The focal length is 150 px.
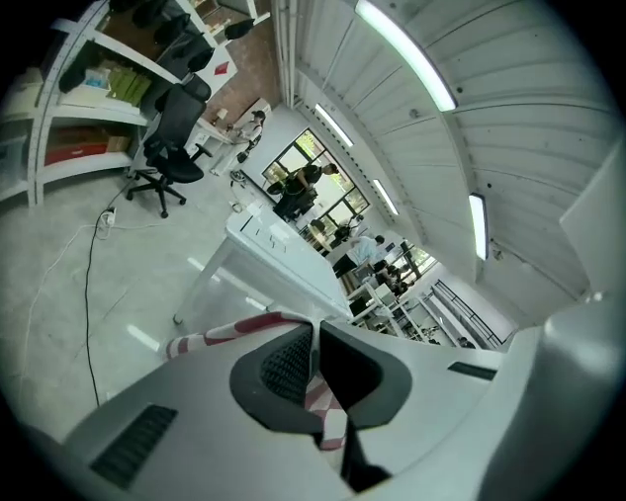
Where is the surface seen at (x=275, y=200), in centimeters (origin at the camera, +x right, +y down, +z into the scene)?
(-135.8, -182.4, 521.9)

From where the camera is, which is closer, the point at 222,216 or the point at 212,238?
the point at 212,238

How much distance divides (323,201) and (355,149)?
205.0cm

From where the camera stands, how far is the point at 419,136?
1.762m

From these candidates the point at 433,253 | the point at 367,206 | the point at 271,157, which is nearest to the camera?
the point at 433,253

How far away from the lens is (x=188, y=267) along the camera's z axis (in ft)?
3.638

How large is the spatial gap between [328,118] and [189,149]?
294.1cm

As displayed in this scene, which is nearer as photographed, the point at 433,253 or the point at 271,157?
the point at 433,253

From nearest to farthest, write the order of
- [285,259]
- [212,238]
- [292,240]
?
[285,259] → [292,240] → [212,238]

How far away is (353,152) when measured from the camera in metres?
4.398

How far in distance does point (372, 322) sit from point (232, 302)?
10.157 feet

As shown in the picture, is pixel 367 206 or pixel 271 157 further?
pixel 367 206

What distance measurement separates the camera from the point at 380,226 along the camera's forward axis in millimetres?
6330

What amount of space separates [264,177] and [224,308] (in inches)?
201.78

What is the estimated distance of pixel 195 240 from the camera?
1352 millimetres

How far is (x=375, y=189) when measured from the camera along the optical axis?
534.7cm

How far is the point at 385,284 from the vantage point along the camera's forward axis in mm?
3161

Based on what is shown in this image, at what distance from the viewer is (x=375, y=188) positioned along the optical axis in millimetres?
5308

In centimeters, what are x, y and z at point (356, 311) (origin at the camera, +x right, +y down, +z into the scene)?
(94.9, 134.5, 309.1)

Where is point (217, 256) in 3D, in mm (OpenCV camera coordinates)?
(-406, 25, 579)

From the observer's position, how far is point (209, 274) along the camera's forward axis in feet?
2.019

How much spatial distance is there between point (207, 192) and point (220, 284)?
1761 mm

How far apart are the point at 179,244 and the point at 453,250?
5.416 m
